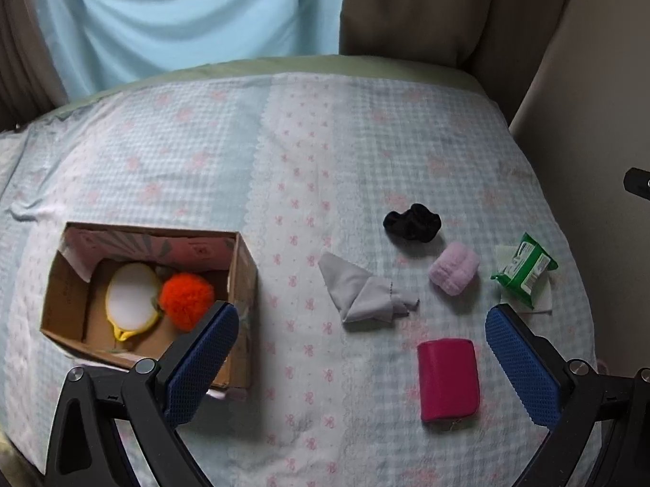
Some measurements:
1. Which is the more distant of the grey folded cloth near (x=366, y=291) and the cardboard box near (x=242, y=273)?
The grey folded cloth.
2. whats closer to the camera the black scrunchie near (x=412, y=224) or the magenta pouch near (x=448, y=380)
The magenta pouch.
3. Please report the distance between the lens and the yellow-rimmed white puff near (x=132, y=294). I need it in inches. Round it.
Roughly 12 inches.
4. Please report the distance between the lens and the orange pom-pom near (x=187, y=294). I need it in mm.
Roughly 291 millimeters.
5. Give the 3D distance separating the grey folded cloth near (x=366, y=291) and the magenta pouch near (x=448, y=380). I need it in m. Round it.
Roughly 0.15 meters.
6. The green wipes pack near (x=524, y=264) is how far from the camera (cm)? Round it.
Roughly 36 centimeters.
